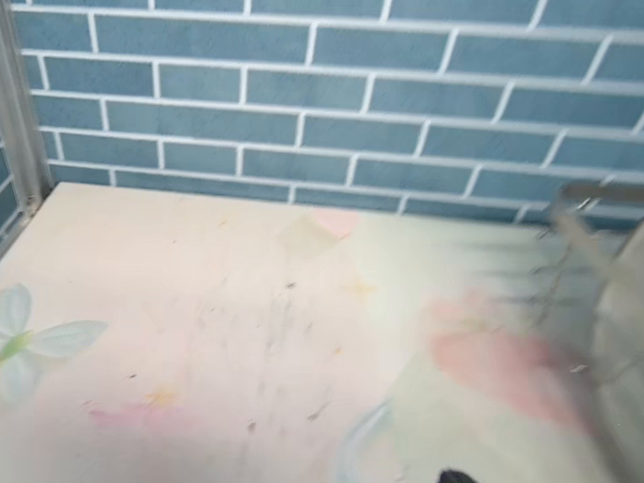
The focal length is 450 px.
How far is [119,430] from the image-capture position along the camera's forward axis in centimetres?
27.2

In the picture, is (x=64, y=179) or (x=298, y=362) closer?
(x=298, y=362)

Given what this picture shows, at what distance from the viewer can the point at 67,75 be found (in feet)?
1.410

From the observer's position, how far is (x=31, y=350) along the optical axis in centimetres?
29.9

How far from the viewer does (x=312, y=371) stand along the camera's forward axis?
0.340 m

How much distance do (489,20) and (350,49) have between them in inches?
4.60

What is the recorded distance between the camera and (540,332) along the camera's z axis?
418mm

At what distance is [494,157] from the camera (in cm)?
52.1

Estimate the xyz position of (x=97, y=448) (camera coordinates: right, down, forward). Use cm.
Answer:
(-14.0, 12.2, 26.0)

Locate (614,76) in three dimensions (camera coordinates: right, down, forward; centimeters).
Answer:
(25.0, -13.9, 48.2)

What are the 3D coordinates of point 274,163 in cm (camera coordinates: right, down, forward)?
(-5.8, -8.0, 50.8)

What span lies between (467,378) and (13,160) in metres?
0.504

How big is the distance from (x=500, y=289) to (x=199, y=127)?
326mm

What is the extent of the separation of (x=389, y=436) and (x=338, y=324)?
90 millimetres

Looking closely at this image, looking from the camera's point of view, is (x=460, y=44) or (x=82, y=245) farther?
(x=460, y=44)

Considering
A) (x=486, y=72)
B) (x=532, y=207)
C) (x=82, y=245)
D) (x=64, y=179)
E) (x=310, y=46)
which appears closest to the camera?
(x=82, y=245)

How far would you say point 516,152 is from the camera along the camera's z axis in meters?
0.520

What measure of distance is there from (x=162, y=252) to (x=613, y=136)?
0.448 m

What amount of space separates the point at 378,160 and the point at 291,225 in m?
0.118

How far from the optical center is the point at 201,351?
332 millimetres

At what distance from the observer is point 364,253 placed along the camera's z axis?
45.8 centimetres

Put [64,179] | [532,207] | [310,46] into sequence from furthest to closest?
[532,207], [64,179], [310,46]

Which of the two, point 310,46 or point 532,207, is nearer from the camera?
point 310,46
